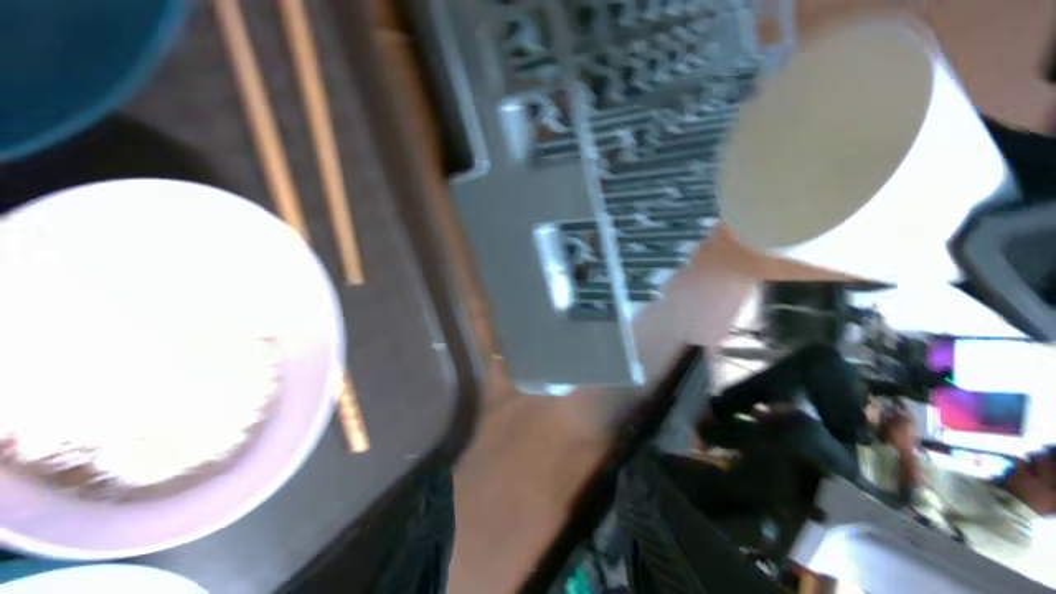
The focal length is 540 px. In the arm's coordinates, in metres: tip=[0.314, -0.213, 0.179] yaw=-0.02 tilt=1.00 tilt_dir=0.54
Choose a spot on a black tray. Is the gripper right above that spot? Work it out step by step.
Black tray: pixel (177, 137)
Going straight down, the gripper lands at: (165, 386)
Error right in the image: about 0.007 m
Error up in the image: about 0.097 m
Image right, in the arm's axes = (cos(yaw), sin(yaw)) = (cos(-0.02), sin(-0.02)) = (1.000, -0.020)
Image up, in the arm's axes = (-sin(yaw), cos(yaw)) = (0.020, 1.000)
Move = error right * image right + error up * image up = 0.007 * (1.000, -0.020) + 0.097 * (0.020, 1.000) = (0.009, 0.097) m
New position = tip + move = (0.314, -0.213) + (0.009, 0.097) = (0.323, -0.116) m
Length of the move = sqrt(0.009^2 + 0.097^2) = 0.097 m
Lined up (within 0.02 m)? 0.097 >= 0.02, so no
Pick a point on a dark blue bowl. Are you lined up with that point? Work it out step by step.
Dark blue bowl: pixel (83, 47)
Going straight down, the gripper lands at: (165, 386)
Error right in the image: about -0.029 m
Error up in the image: about 0.111 m
Image right, in the arm's axes = (cos(yaw), sin(yaw)) = (cos(-0.02), sin(-0.02)) = (1.000, -0.020)
Image up, in the arm's axes = (-sin(yaw), cos(yaw)) = (0.020, 1.000)
Move = error right * image right + error up * image up = -0.029 * (1.000, -0.020) + 0.111 * (0.020, 1.000) = (-0.027, 0.112) m
New position = tip + move = (0.314, -0.213) + (-0.027, 0.112) = (0.287, -0.101) m
Length of the move = sqrt((-0.027)^2 + 0.112^2) = 0.115 m
Lined up (within 0.02 m)? 0.115 >= 0.02, so no
